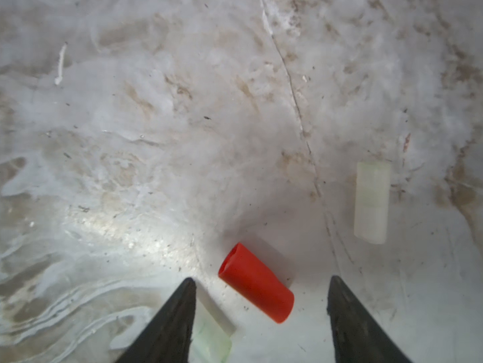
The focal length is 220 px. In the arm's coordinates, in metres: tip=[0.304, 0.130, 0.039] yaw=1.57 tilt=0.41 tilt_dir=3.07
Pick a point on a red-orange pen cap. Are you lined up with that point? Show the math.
Red-orange pen cap: at (256, 283)
Spot straight below the gripper: (263, 267)
Error right in the picture ≈ -0.004 m
Error up in the picture ≈ -0.006 m
Picture right, in the arm's axes = (cos(yaw), sin(yaw)) = (cos(1.57), sin(1.57)) = (0.001, 1.000)
Picture up, in the arm's axes = (-sin(yaw), cos(yaw)) = (-1.000, 0.001)
Move = error right × picture right + error up × picture up = -0.004 × (0.001, 1.000) + (-0.006) × (-1.000, 0.001) = (0.006, -0.004) m
New position = tip + move = (0.304, 0.130) + (0.006, -0.004) = (0.310, 0.126) m
Distance to move = √(0.006² + (-0.004)²) = 0.007 m
Lined up (within 0.02 m)? 0.007 < 0.02, so yes
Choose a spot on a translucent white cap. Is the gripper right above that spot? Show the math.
Translucent white cap: at (371, 201)
Spot straight below the gripper: (263, 267)
Error right in the picture ≈ 0.057 m
Error up in the picture ≈ 0.030 m
Picture right, in the arm's axes = (cos(yaw), sin(yaw)) = (cos(1.57), sin(1.57)) = (0.001, 1.000)
Picture up, in the arm's axes = (-sin(yaw), cos(yaw)) = (-1.000, 0.001)
Move = error right × picture right + error up × picture up = 0.057 × (0.001, 1.000) + 0.030 × (-1.000, 0.001) = (-0.030, 0.057) m
New position = tip + move = (0.304, 0.130) + (-0.030, 0.057) = (0.274, 0.187) m
Distance to move = √((-0.030)² + 0.057²) = 0.064 m
Lined up (within 0.02 m)? 0.064 ≥ 0.02, so no
